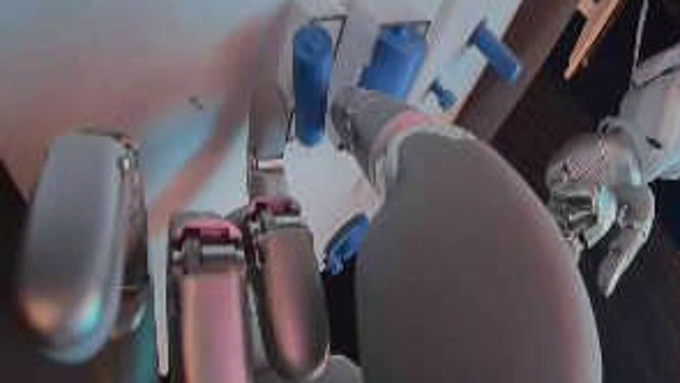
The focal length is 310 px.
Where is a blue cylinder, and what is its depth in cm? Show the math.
Position in the image: (399, 54)
Endpoints: (374, 52), (417, 69)
Span in the image = sqrt((417 - 374)^2 + (69 - 52)^2) = 46 px
Physical span: about 2.1 cm
Distance = focal length * physical span / span in the image = 310 * 2.1 / 46 = 14.2 cm
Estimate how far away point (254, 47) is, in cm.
11.9
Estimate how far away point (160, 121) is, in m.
0.112
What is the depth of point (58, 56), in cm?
7.0
